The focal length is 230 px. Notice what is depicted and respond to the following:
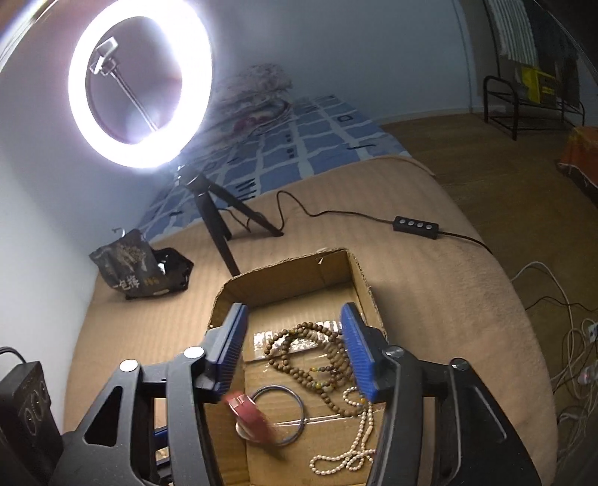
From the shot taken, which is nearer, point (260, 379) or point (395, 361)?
point (395, 361)

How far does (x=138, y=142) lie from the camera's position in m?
0.240

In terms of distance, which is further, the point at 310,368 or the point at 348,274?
the point at 348,274

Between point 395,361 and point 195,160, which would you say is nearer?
point 395,361

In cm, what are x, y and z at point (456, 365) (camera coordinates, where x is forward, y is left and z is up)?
(6.2, -6.0, -4.3)

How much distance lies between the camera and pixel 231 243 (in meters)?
0.445

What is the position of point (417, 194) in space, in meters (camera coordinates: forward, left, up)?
(0.359, -0.218, 0.097)

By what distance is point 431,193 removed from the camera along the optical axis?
34.9 cm

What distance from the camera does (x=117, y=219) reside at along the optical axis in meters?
0.723

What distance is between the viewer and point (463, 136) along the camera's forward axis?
1014 mm

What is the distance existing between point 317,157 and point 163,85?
473 millimetres

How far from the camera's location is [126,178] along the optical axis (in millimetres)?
793

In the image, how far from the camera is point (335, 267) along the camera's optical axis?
265 mm

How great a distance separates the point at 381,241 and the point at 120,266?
1.622 feet

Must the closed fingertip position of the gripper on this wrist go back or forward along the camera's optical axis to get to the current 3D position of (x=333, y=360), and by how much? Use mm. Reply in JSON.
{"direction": "forward", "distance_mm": 87}

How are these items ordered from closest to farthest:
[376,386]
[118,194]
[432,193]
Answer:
[376,386], [432,193], [118,194]

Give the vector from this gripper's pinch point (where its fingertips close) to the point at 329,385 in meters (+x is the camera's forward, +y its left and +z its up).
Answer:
(0.074, -0.034, -0.102)

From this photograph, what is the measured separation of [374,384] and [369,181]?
420mm

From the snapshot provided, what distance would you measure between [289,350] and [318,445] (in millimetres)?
116

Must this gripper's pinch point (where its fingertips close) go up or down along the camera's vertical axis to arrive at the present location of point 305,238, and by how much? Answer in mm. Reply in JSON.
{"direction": "up", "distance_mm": 54}

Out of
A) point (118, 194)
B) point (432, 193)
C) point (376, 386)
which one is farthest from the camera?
point (118, 194)

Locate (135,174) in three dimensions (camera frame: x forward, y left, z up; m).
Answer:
(0.851, 0.743, 0.348)

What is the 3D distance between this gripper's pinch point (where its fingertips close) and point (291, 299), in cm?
17.0

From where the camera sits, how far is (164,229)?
640 millimetres

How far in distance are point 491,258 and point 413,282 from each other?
0.130m

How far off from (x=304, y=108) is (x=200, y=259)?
41.57 inches

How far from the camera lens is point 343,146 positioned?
59.2 cm
